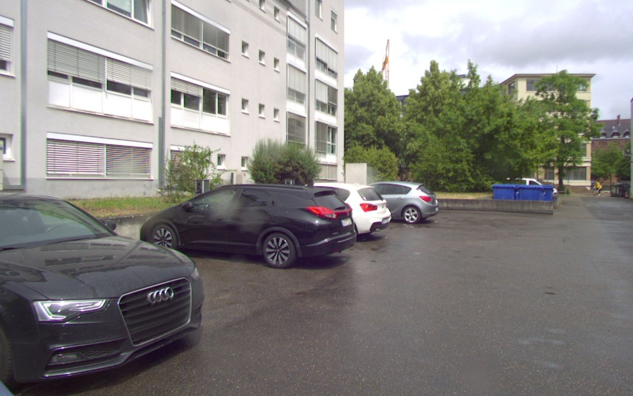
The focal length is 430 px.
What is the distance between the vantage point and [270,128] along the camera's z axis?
84.3 feet

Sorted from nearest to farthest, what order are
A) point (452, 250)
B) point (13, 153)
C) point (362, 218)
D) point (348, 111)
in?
point (452, 250) → point (362, 218) → point (13, 153) → point (348, 111)

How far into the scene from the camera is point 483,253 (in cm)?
899

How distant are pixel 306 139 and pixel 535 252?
73.4 feet

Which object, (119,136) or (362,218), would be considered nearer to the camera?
(362,218)

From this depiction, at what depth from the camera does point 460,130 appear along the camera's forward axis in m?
28.7

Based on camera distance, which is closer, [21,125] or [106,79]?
[21,125]

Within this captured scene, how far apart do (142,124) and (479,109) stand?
19.9 meters

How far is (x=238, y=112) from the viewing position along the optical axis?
74.1 feet

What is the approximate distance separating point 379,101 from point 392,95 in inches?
134

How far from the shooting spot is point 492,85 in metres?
29.6

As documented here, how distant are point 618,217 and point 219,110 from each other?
785 inches

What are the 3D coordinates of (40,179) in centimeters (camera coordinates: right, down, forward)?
(-848, -58, 1338)

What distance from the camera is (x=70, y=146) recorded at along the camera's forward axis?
47.0ft

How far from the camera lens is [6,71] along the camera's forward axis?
12.4 meters

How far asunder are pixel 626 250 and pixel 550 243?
1552mm

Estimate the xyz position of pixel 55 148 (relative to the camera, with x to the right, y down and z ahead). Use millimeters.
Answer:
(-8356, -1547, 13863)

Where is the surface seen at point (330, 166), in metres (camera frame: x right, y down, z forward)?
(1.18, -2.47, 34.02)

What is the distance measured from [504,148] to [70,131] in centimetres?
2378

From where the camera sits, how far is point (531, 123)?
25.9 m

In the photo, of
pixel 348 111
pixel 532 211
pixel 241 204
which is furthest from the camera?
pixel 348 111

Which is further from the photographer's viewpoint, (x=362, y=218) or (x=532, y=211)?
(x=532, y=211)

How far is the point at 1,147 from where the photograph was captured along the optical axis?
1181cm
